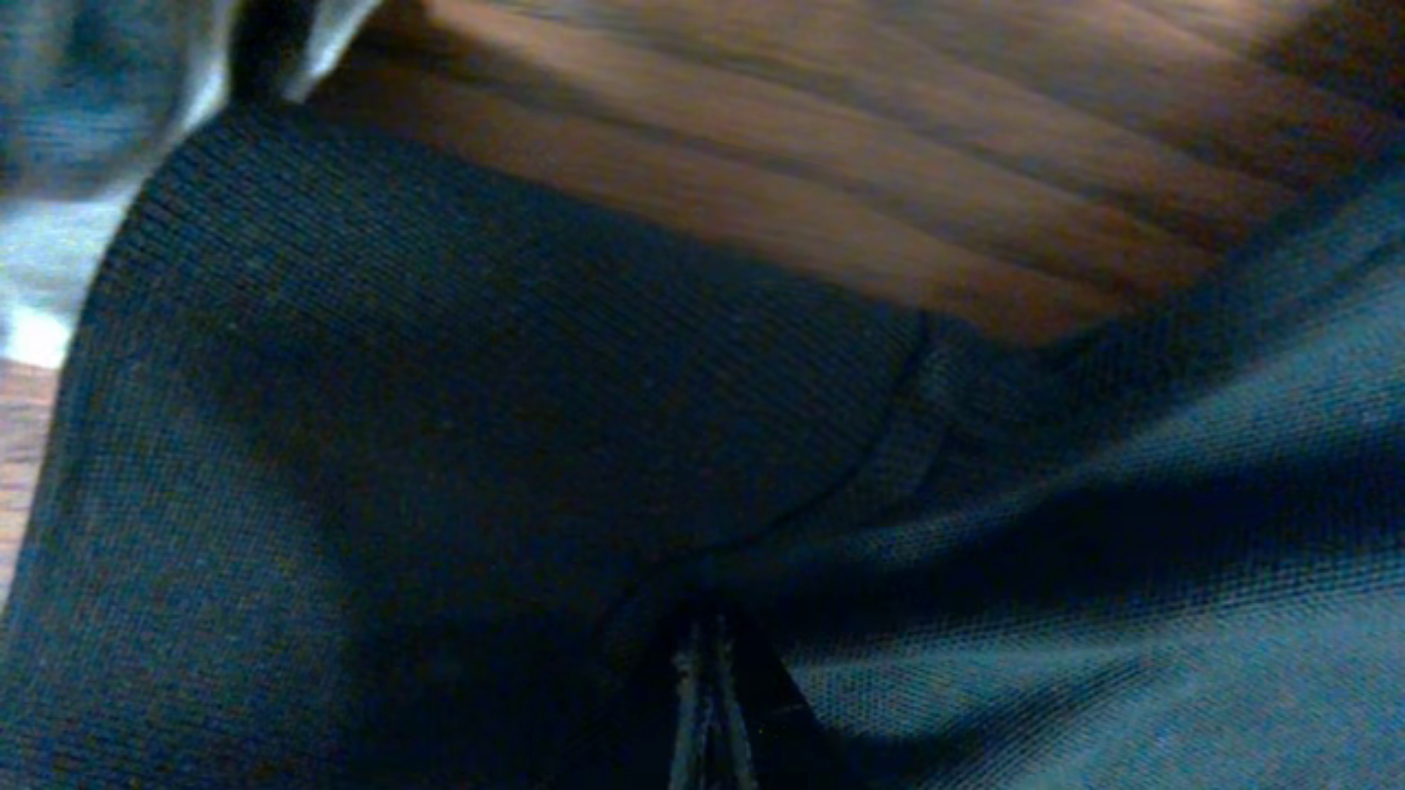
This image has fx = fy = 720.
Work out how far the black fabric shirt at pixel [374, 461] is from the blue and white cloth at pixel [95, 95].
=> approximately 46 millimeters
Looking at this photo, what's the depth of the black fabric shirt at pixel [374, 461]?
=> approximately 84 millimeters
